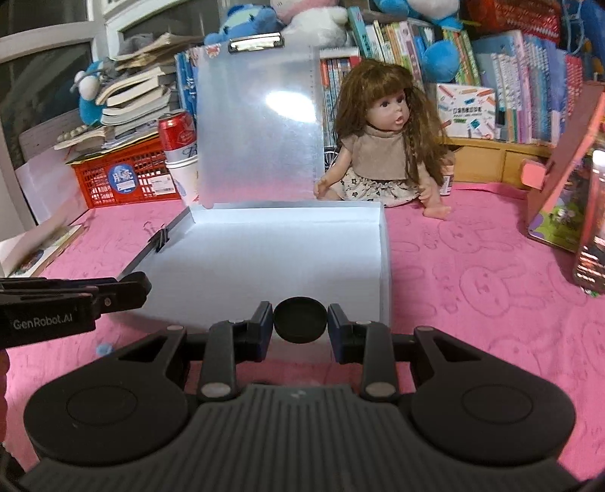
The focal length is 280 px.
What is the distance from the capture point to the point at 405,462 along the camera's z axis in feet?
0.11

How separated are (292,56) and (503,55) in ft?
1.29

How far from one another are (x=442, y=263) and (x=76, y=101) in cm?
96.1

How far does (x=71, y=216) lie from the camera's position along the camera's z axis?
0.58 meters

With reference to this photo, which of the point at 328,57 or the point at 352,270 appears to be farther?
the point at 328,57

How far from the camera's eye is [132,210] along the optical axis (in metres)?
0.56

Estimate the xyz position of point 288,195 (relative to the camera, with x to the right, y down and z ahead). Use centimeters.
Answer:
(-1.7, -7.5, 46.1)

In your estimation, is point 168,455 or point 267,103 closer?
point 168,455

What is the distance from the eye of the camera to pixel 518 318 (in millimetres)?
212

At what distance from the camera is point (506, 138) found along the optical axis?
15.50 inches

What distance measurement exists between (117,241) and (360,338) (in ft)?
1.63

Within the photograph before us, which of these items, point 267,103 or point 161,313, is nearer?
point 161,313

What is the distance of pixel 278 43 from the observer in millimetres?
402

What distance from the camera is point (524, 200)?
0.39m

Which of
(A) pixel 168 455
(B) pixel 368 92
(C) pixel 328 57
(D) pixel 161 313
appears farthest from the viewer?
(C) pixel 328 57

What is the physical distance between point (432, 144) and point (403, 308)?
0.26m

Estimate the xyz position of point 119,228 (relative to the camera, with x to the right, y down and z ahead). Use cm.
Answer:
(-36.4, -2.5, 48.9)

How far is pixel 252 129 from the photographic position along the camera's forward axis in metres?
0.46

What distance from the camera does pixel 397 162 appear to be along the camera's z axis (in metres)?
0.40

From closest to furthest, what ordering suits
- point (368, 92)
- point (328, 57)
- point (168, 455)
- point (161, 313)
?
point (168, 455), point (161, 313), point (368, 92), point (328, 57)

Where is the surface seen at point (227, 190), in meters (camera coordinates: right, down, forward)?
(-0.124, -0.087, 0.475)

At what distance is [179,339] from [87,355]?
0.27 meters

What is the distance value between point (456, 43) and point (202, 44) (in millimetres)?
501
